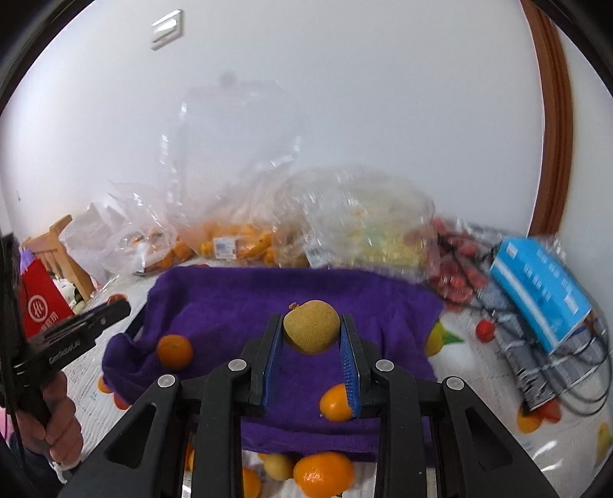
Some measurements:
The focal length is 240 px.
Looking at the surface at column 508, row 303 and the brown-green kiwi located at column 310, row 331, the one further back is the surface at column 508, row 303.
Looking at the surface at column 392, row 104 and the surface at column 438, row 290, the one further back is the surface at column 392, row 104.
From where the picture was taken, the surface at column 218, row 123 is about 24.4 cm away.
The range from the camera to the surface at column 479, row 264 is 27.9 cm.
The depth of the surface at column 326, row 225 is 29.0 cm.
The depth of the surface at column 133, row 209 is 28.8 cm.
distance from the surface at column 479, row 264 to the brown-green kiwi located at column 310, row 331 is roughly 30.1 cm
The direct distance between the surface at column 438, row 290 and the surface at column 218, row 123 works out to 34.5 cm.
